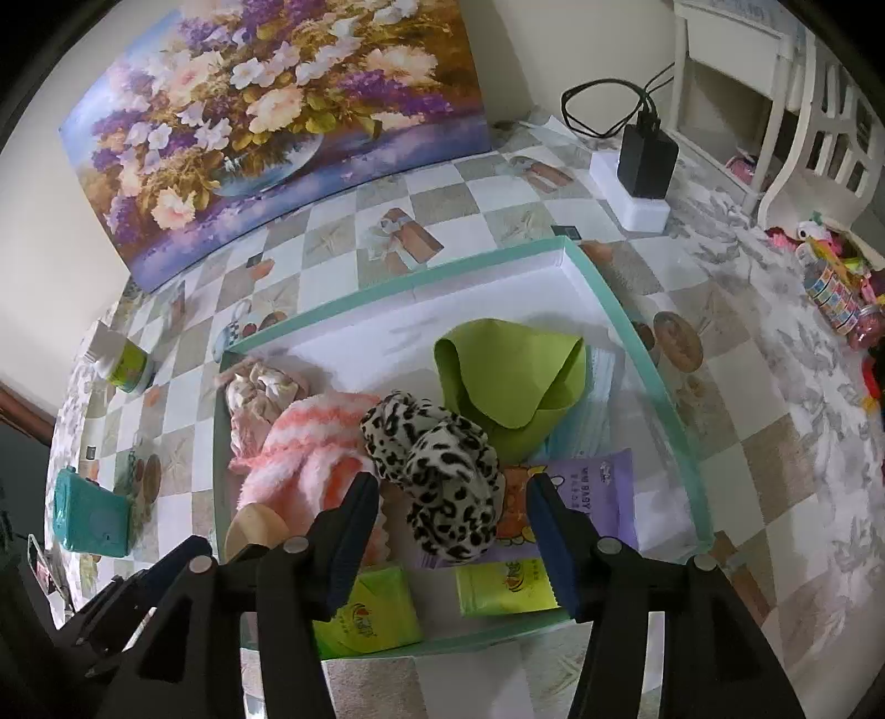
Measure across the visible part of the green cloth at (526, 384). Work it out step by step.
True size: about 6.7 cm
Endpoints: (465, 323), (560, 419)
Size in the image = sqrt((560 - 465)^2 + (419 - 323)^2) = 135 px
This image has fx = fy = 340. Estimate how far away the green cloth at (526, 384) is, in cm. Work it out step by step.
Distance = focal length * true size / size in the image = 340 * 6.7 / 135 = 16.9 cm
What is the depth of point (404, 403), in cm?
13.6
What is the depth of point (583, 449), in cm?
17.5
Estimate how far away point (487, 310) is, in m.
0.241
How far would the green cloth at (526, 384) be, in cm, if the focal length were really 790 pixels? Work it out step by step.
Distance = focal length * true size / size in the image = 790 * 6.7 / 135 = 39.2 cm
